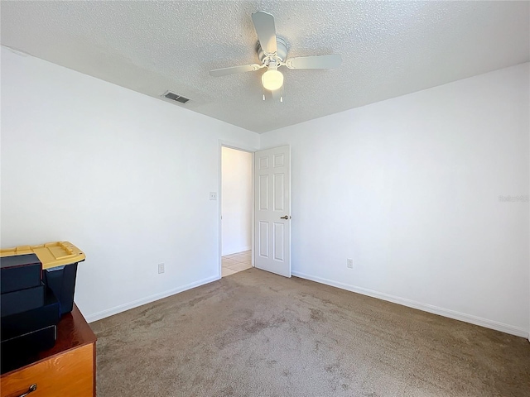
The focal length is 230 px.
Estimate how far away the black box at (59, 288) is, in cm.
138.7
